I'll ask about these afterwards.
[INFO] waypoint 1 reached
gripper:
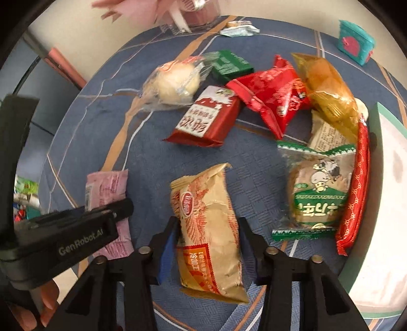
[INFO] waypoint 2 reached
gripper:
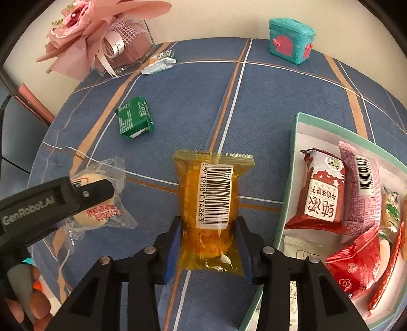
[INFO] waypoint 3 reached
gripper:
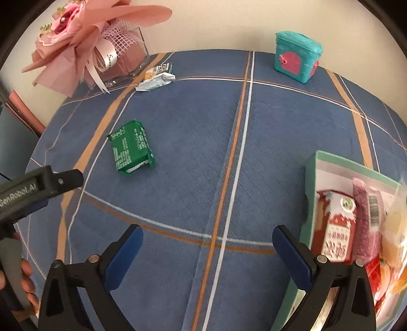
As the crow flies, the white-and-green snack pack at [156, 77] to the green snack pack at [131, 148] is 14.5 cm.
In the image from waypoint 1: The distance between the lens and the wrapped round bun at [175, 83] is 14.2 cm.
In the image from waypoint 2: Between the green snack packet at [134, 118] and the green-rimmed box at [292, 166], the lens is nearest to the green-rimmed box.
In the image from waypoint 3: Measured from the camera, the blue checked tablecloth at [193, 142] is 17.7 cm away.
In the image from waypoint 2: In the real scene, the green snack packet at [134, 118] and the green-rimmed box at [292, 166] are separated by 18.4 cm, point to point.
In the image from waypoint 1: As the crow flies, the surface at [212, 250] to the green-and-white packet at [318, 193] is 8.0 cm.
